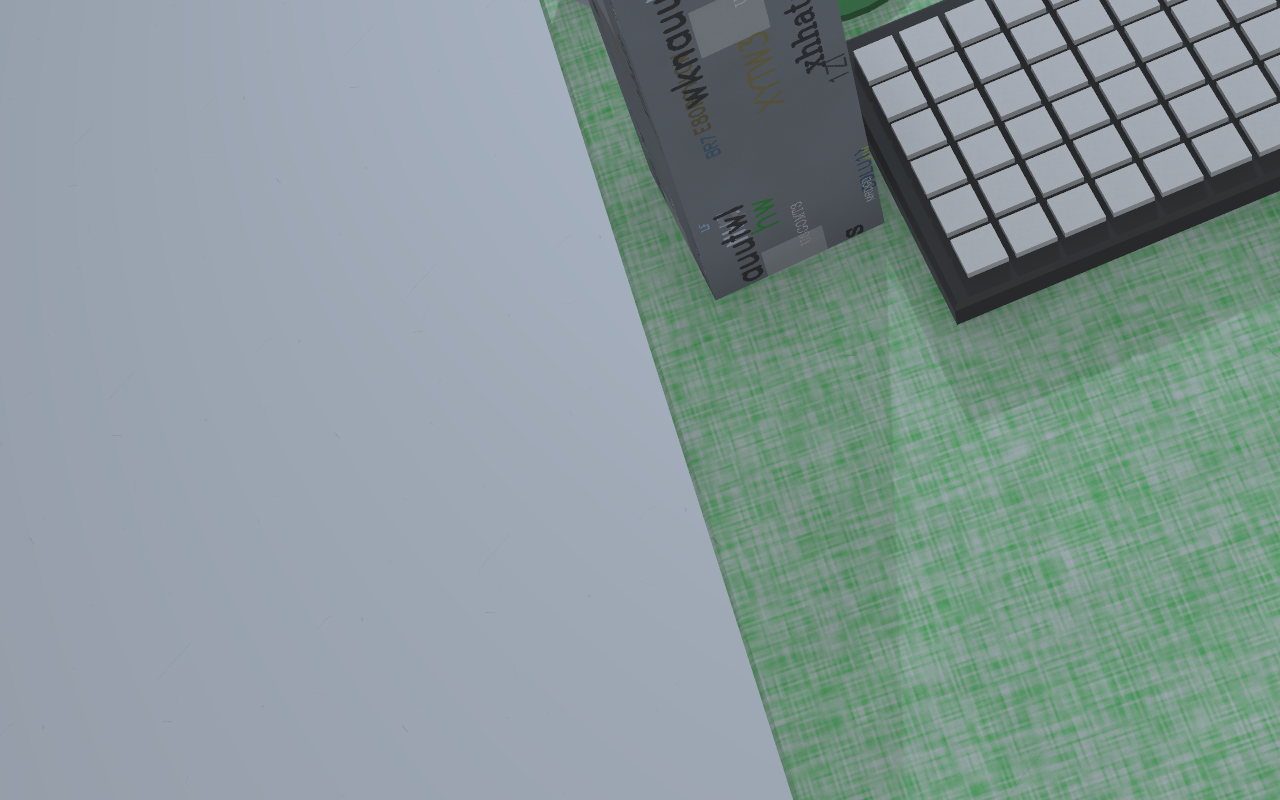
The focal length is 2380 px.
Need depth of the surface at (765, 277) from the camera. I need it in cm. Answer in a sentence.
The surface at (765, 277) has a depth from the camera of 89.5 cm.
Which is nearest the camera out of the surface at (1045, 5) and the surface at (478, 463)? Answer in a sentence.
Between the surface at (478, 463) and the surface at (1045, 5), the nearer to the camera turns out to be the surface at (1045, 5).
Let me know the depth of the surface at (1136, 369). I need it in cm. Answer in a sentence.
Looking through the camera, the surface at (1136, 369) is about 84.7 cm away.
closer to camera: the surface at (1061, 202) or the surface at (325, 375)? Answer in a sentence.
Checking the surface at (1061, 202) against the surface at (325, 375), the one with less depth is the surface at (1061, 202).
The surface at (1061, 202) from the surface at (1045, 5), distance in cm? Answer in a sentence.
The segment joining the surface at (1061, 202) and the surface at (1045, 5) has a length of 9.1 cm.
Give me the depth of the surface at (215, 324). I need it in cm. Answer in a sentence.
Seen from the camera, the surface at (215, 324) lies at a depth of 168.3 cm.
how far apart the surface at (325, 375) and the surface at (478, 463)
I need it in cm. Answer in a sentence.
A string stretched from the surface at (325, 375) to the surface at (478, 463) would measure 13.7 cm.
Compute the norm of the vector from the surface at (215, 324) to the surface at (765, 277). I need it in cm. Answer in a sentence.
The direct distance between the surface at (215, 324) and the surface at (765, 277) works out to 86.1 cm.
